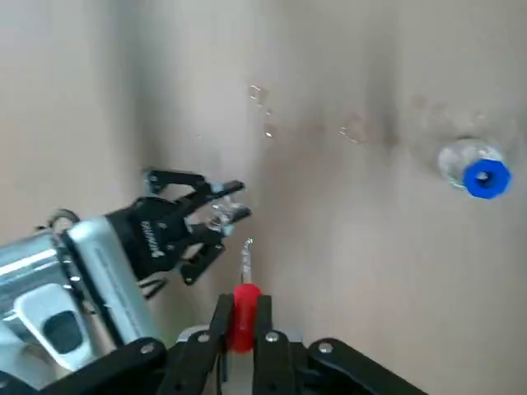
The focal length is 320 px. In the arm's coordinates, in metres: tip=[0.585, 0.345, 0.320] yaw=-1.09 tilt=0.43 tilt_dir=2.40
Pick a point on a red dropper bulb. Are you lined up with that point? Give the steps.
Red dropper bulb: pixel (242, 317)
Going straight down, the gripper lands at: (349, 183)
Gap right in the picture ≈ 0.004 m
Gap up in the picture ≈ 0.006 m, after correcting for the viewing angle (in raw pixels, the point is below the landing spot)
Picture right, in the arm's axes = (cos(yaw), sin(yaw)) = (cos(-1.09), sin(-1.09)) = (0.462, -0.887)
Picture up, in the arm's axes = (-sin(yaw), cos(yaw)) = (0.887, 0.462)
Move = gap right · picture right + gap up · picture up = 0.004 · (0.462, -0.887) + 0.006 · (0.887, 0.462) = (0.007, -0.001) m
Target = tip + move = (0.585, 0.345) + (0.007, -0.001) = (0.592, 0.344) m
Distance to move = √(0.007² + (-0.001)²) = 0.007 m
Lined up (within 0.02 m)? 0.007 < 0.02, so yes
